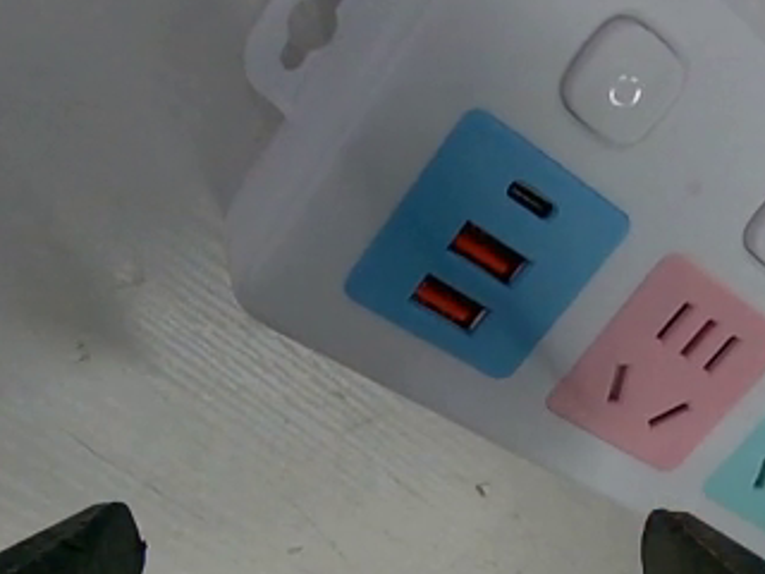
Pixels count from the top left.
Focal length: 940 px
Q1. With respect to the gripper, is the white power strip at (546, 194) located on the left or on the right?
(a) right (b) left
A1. a

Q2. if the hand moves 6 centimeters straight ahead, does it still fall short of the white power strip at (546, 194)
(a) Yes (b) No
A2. b

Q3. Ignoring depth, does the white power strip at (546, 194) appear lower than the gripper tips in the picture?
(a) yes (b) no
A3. b

